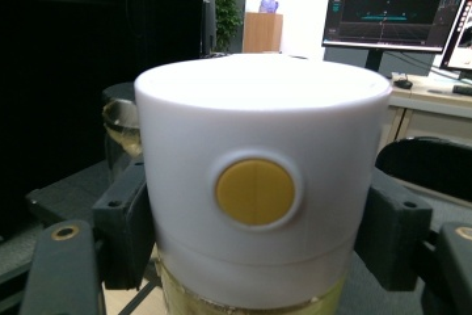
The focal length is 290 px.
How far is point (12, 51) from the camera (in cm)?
104.2
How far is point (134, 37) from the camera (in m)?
1.431
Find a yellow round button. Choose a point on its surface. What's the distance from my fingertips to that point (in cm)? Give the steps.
Where the fingertips would meet: at (245, 172), depth ~ 11.2 cm
Yellow round button: at (256, 192), depth ~ 5.6 cm
Ahead = object depth - fingertip depth = 5.6 - 11.2 = -5.6 cm
Right of the fingertips ~ -0.2 cm
Down from the fingertips ~ 0.1 cm
Total distance = sqrt(ahead**2 + right**2 + down**2) = sqrt((-5.6)**2 + (-0.2)**2 + 0.1**2) = 5.6 cm
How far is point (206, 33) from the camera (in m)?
1.988
